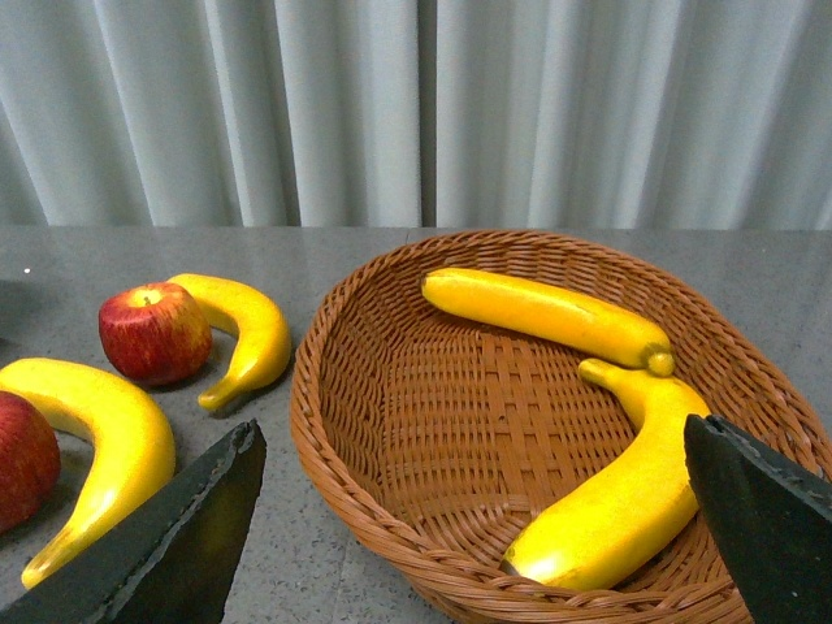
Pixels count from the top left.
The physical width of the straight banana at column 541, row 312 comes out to 39 mm.
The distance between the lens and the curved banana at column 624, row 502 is 217 mm.
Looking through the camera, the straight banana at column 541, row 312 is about 373 mm away.
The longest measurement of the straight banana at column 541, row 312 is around 178 mm.
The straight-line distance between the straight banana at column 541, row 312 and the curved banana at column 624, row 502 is 176 mm.
